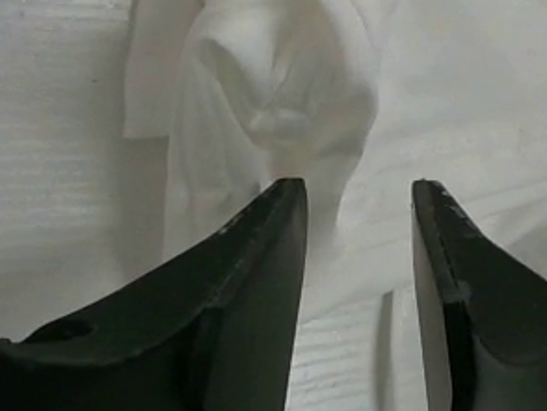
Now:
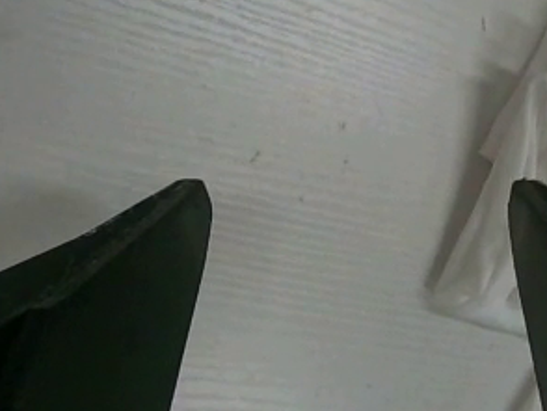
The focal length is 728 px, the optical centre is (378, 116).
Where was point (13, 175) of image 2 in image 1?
out of view
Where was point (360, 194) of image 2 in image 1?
[17, 111]
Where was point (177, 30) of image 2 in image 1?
out of view
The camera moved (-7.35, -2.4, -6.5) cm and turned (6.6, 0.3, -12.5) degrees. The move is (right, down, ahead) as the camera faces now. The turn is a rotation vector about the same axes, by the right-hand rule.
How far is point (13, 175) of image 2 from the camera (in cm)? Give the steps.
Match in image 1: out of view, so can't triangulate
Depth ~ 16.8 cm
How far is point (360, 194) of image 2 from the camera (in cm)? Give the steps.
Match in image 1: (17, 111)
Lens distortion: small
With the camera's turn undone = (17, 111) rotated by (-6.6, -0.3, 12.5) degrees = (13, 116)
Disparity in x = 13 - 360 = -347 px
Pixels from centre = 13 - 378 = -365 px
Depth = (focal length * move right - pixels from centre * move ahead) / disparity = (728 * (-7.35) - (-365) * (-6.5)) / (-347) = (-5350.8 - 2372.5) / (-347) = -7723.3 / (-347) = 22.3 cm
